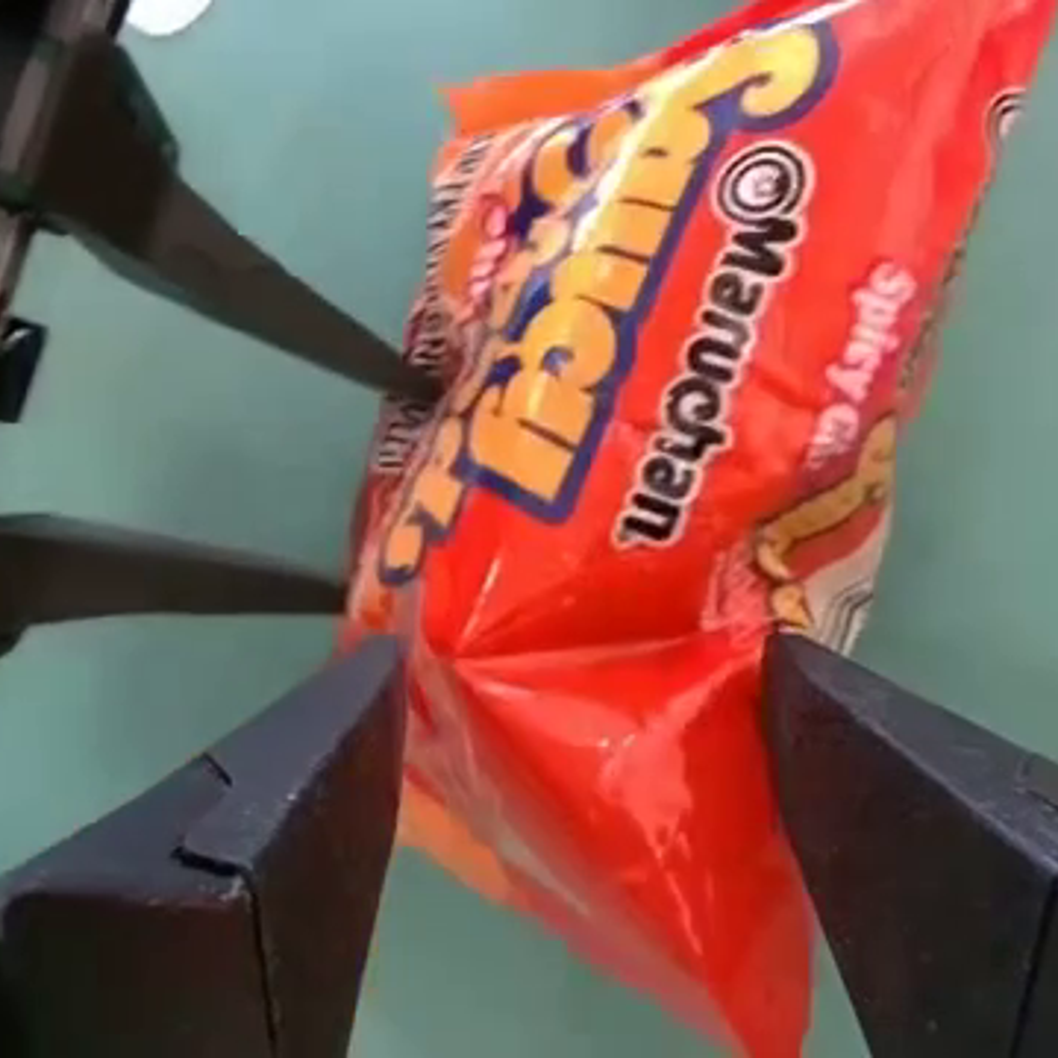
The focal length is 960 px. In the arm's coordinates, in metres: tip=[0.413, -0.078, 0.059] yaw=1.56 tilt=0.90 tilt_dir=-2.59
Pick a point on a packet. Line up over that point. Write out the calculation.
Packet: at (706, 201)
Where the gripper would land: (610, 694)
Offset right in the picture ≈ 0.019 m
Offset up in the picture ≈ 0.054 m
Picture right, in the arm's axes = (cos(yaw), sin(yaw)) = (cos(1.56), sin(1.56)) = (0.011, 1.000)
Picture up, in the arm's axes = (-sin(yaw), cos(yaw)) = (-1.000, 0.011)
Move = offset right * picture right + offset up * picture up = 0.019 * (0.011, 1.000) + 0.054 * (-1.000, 0.011) = (-0.054, 0.020) m
Goal = tip + move = (0.413, -0.078) + (-0.054, 0.020) = (0.359, -0.058) m
Length of the move = sqrt((-0.054)^2 + 0.020^2) = 0.058 m
Lined up before the move (within 0.02 m)? 0.058 >= 0.02, so no
